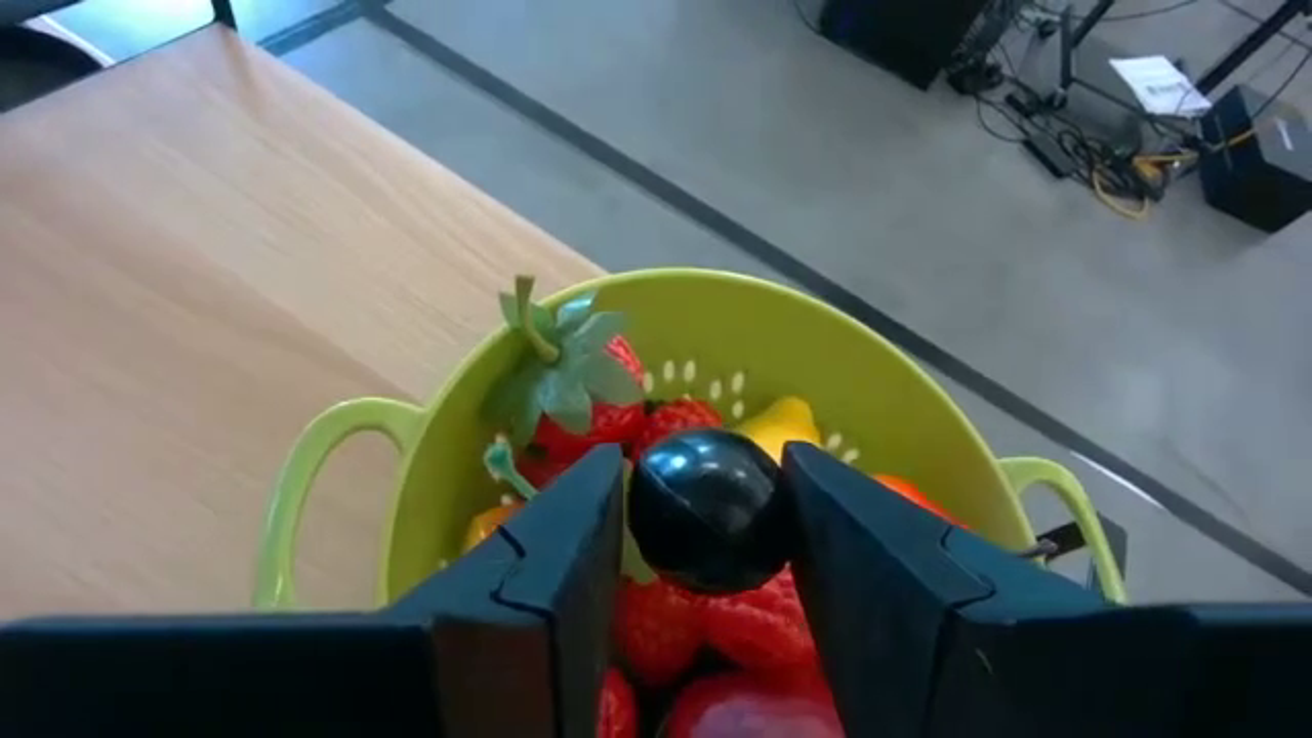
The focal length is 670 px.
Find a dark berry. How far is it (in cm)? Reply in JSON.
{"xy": [702, 515], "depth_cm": 9.4}
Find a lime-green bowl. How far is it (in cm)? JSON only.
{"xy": [882, 390], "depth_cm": 18.5}
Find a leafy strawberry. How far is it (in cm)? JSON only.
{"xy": [577, 396], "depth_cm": 14.7}
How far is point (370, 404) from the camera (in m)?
0.135
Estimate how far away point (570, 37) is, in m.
2.036
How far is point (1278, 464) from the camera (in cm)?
183.1
